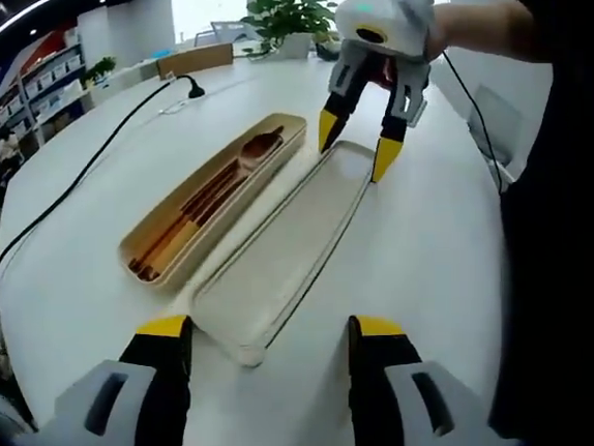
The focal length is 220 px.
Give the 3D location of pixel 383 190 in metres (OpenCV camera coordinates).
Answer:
(0.085, -0.031, 0.203)

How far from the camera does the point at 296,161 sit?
0.223 m

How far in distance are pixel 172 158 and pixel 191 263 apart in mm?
157

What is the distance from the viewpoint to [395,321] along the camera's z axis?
0.123m

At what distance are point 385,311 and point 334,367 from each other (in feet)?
0.161

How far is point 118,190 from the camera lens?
0.189m

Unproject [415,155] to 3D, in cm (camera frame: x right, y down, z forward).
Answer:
(16.3, -8.9, 25.7)

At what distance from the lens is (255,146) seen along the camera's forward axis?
0.696 ft

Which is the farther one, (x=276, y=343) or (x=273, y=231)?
(x=273, y=231)

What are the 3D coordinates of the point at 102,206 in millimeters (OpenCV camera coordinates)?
(-215, -17, 172)

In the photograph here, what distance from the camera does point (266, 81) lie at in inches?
17.79

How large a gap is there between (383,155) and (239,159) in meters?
0.140

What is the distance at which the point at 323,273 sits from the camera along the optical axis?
0.475 ft

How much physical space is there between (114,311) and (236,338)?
0.320ft

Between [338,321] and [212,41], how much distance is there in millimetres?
2497

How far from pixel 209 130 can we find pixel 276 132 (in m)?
0.110

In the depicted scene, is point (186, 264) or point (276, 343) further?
point (186, 264)

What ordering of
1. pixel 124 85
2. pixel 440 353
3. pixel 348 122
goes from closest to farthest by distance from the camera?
1. pixel 440 353
2. pixel 348 122
3. pixel 124 85

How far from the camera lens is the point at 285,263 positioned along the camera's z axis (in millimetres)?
148

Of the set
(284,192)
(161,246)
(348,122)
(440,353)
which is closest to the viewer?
(440,353)

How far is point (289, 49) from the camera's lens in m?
0.667

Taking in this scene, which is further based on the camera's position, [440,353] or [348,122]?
[348,122]

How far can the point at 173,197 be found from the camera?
15.9cm
